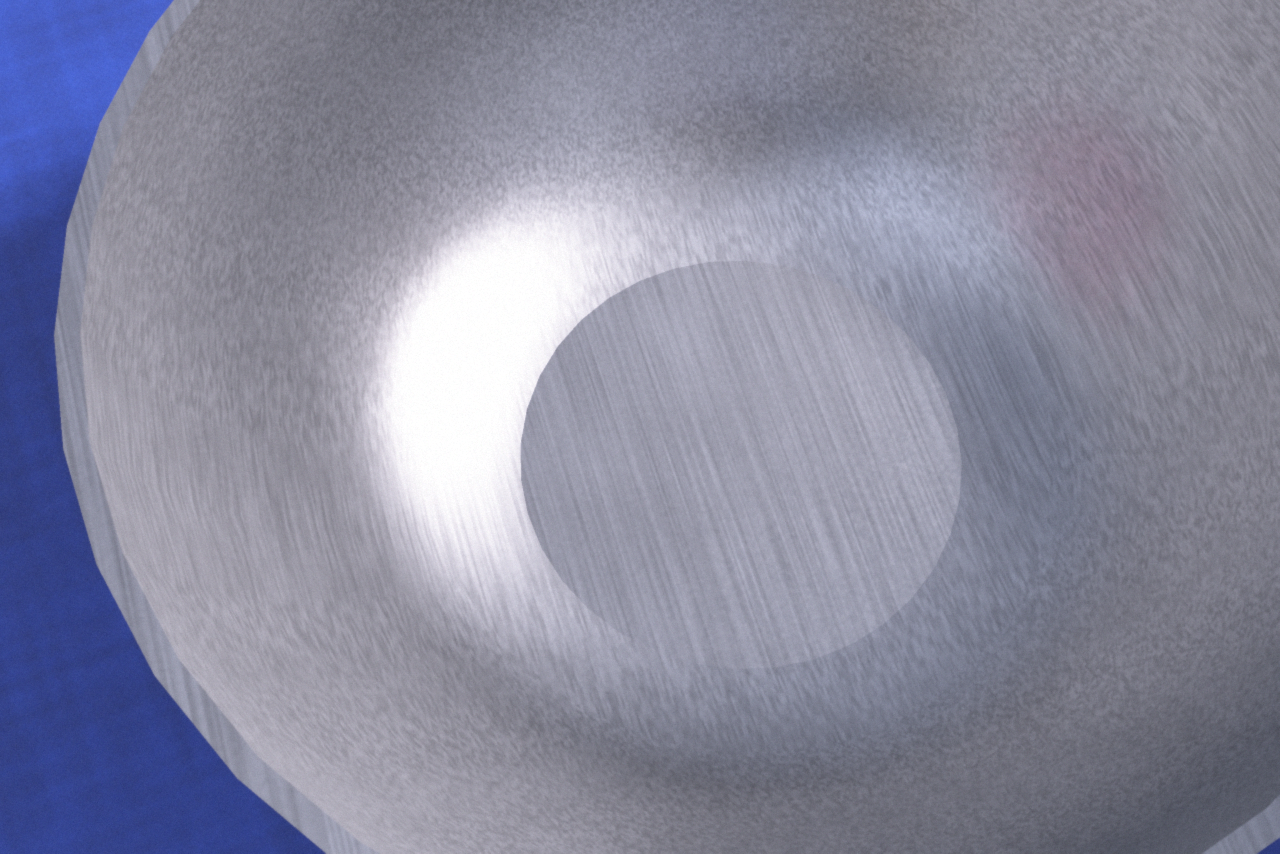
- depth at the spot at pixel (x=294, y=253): 24 centimetres
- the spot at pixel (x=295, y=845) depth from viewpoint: 23 centimetres
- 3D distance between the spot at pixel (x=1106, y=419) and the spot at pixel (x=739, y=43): 8 centimetres
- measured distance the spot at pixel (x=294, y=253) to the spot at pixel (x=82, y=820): 9 centimetres
